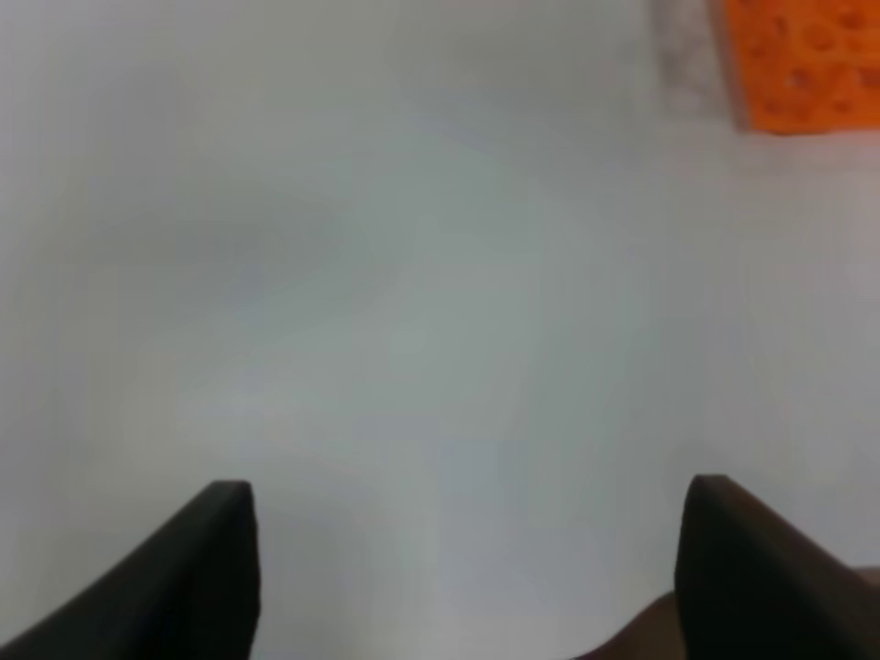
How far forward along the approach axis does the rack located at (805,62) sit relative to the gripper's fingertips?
Something like 30.0 cm.
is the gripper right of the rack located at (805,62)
No
